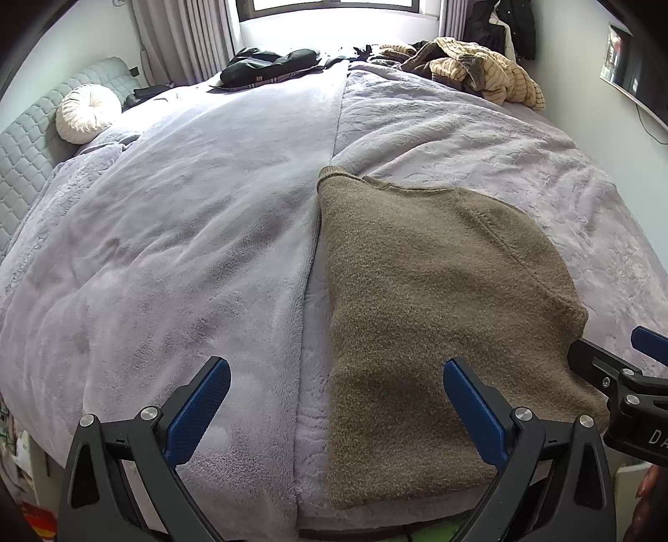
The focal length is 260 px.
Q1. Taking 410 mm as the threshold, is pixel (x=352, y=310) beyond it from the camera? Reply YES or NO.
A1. NO

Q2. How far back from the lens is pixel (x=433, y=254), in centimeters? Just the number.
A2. 19.1

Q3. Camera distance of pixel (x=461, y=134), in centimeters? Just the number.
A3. 39.0

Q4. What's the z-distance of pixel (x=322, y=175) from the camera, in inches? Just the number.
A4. 11.0

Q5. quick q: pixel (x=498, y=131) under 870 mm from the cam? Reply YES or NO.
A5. YES

